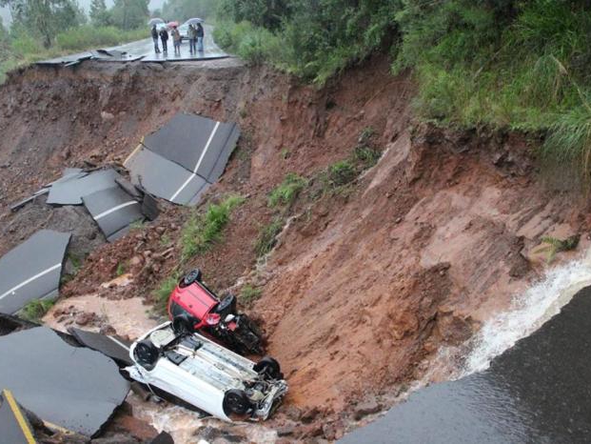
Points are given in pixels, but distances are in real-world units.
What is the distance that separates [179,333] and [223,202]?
5.59m

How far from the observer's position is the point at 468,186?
307 inches

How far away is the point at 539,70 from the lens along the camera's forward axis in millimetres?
7630

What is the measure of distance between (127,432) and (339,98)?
883 centimetres

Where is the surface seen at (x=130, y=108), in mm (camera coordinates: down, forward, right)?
(-3758, 20186, -5437)

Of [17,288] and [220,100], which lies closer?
[17,288]

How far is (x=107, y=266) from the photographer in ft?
43.9

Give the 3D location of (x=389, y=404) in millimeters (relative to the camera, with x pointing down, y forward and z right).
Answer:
(1766, 5858, 913)

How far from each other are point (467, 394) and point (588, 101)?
3752mm

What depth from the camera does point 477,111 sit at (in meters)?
7.89

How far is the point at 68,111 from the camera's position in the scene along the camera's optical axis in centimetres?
2167

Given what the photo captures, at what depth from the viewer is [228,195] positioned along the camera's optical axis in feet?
45.8

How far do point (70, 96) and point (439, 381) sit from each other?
19.5m

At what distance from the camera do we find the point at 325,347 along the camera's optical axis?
786 cm

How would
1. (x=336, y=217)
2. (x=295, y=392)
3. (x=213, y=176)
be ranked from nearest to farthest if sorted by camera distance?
(x=295, y=392)
(x=336, y=217)
(x=213, y=176)

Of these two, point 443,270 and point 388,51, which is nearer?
point 443,270

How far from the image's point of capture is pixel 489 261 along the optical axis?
668cm

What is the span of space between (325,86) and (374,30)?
7.19 ft

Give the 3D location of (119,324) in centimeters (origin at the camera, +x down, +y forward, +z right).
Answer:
(185, 1107, -319)

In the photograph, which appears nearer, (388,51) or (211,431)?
(211,431)

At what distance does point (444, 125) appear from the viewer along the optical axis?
26.8ft

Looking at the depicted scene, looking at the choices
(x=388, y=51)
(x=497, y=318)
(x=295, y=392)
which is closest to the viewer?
(x=497, y=318)

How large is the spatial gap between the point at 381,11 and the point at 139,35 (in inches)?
1036
